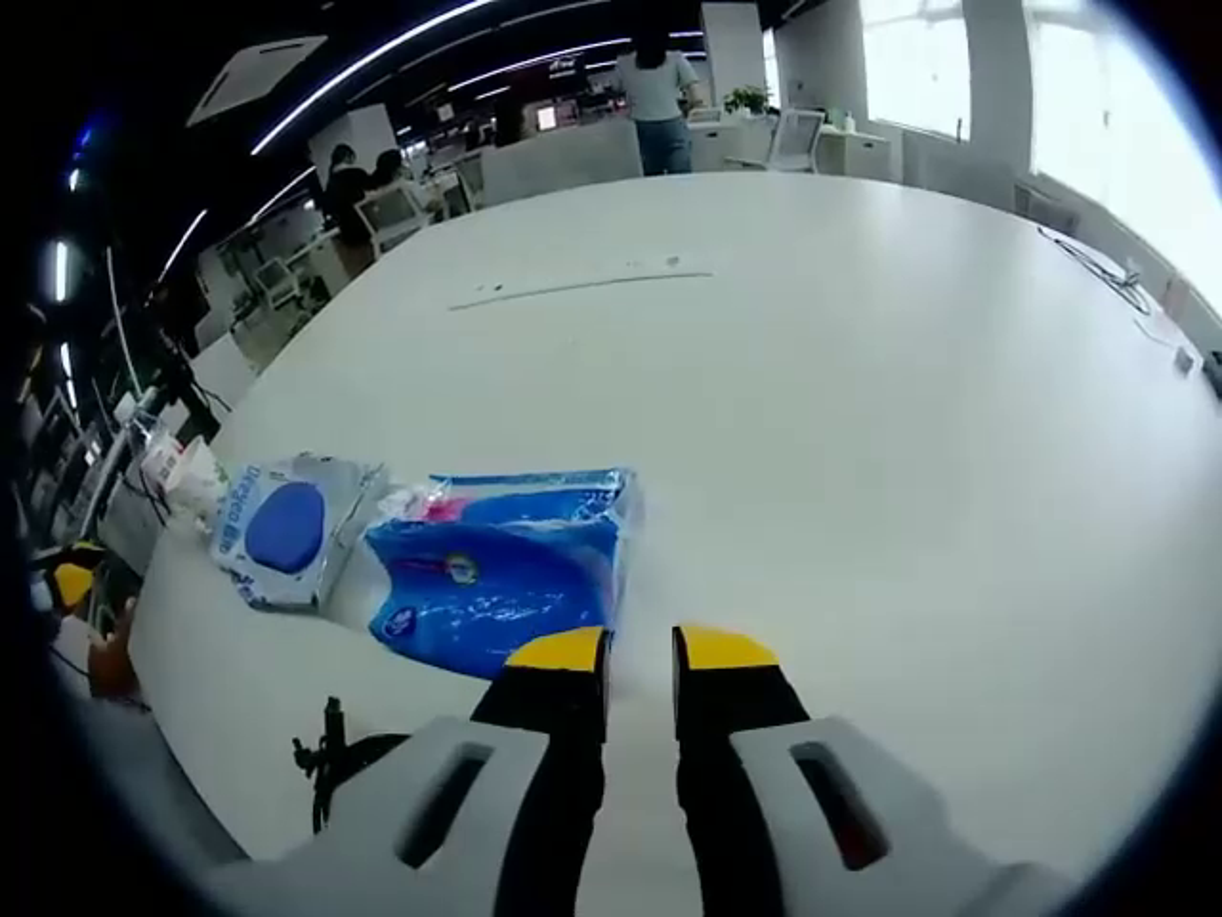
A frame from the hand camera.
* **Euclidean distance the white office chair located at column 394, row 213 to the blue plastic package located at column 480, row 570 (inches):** 116.4
